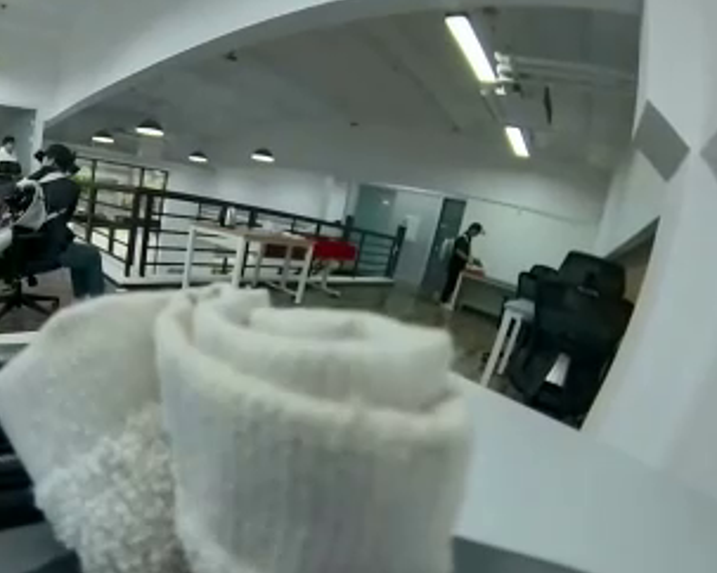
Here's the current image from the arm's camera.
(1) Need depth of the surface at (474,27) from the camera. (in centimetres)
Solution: It's about 284.9 cm away.
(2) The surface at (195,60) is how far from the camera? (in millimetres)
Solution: Looks like 2533 mm.
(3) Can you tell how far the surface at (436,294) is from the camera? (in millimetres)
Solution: Looks like 6337 mm.
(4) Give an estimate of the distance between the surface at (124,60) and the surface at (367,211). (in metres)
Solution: They're about 4.195 m apart.
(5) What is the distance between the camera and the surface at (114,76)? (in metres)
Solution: 3.068 m from the camera.
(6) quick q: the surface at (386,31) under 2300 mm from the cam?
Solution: no
